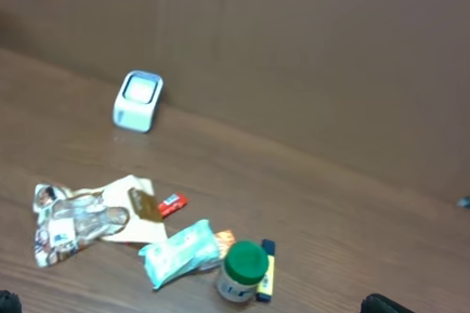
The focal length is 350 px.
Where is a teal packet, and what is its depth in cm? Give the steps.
Location: (188, 251)
Endpoints: (145, 270), (214, 237)
Span in pixels = √((214 - 145)² + (270 - 237)²) = 76 px
Actual span ≈ 12.7 cm
Distance = focal length · actual span / span in pixels = 350 · 12.7 / 76 = 58.5 cm
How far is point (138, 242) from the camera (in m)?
0.614
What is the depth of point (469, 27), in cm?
60.6
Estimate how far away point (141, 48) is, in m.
0.873
